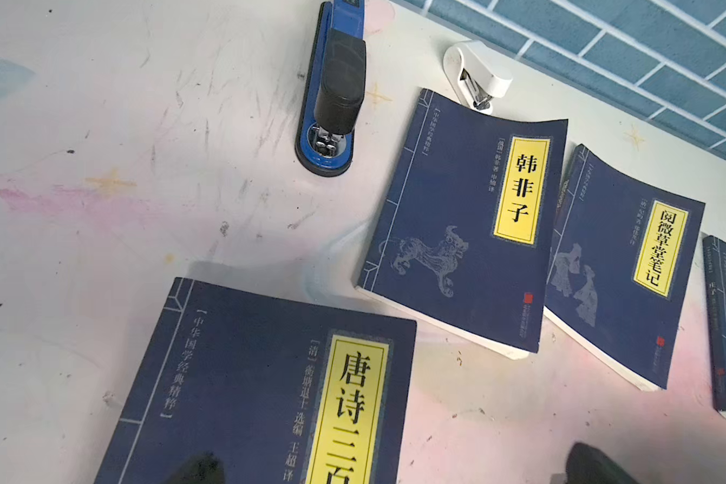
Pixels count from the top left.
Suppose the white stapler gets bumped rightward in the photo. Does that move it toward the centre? no
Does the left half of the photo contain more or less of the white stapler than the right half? less
